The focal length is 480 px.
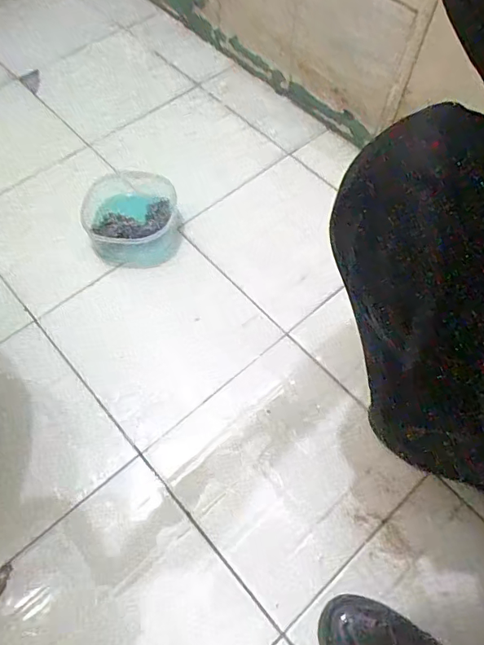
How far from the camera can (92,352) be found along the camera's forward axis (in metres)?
0.679

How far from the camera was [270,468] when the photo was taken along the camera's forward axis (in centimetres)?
59.4

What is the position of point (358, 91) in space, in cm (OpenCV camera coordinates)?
(20.3, -40.5, 84.5)

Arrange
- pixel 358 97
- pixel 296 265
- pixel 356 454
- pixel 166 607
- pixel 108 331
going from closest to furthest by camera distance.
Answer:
pixel 166 607
pixel 356 454
pixel 108 331
pixel 296 265
pixel 358 97

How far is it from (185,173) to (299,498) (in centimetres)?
73.2

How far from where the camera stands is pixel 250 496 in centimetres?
57.8

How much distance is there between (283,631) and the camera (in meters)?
0.509

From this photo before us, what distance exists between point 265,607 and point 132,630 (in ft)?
0.465

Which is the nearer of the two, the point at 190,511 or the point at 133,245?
the point at 190,511

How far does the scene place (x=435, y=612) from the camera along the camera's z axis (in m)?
0.517

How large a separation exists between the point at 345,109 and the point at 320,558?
0.724 meters

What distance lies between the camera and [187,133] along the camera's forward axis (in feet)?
3.136

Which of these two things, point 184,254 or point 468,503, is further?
point 184,254

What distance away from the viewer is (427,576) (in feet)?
1.764

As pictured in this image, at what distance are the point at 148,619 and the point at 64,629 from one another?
8.5cm

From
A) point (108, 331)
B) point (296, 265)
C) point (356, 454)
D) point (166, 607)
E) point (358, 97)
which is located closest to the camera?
point (166, 607)

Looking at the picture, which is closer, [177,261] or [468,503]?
[468,503]

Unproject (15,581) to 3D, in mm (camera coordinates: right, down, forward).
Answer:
(-244, 279, 519)

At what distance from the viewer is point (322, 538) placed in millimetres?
552

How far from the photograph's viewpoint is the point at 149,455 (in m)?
0.599

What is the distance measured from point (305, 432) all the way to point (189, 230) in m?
0.358

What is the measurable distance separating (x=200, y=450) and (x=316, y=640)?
238 mm

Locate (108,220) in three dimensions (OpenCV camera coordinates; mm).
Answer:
(-198, -152, 715)
